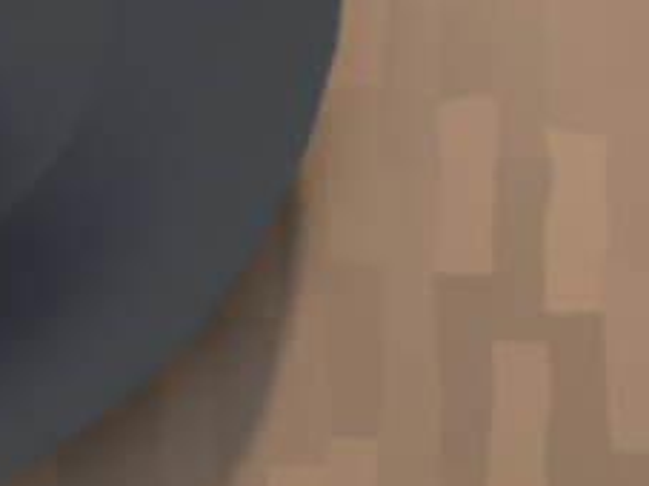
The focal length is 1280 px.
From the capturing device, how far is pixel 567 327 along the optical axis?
0.25 metres

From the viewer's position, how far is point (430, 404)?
0.814ft

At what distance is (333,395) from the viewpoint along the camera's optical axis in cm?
24.9

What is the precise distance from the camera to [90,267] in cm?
24.3

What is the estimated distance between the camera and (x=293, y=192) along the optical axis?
25.7cm

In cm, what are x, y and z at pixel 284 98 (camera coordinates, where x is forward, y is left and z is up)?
(23.8, 0.7, 2.7)

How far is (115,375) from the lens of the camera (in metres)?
0.23

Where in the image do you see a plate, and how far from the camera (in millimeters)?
(32,132), 258 millimeters

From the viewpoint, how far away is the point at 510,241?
253 millimetres

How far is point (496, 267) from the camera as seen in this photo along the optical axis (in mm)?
252
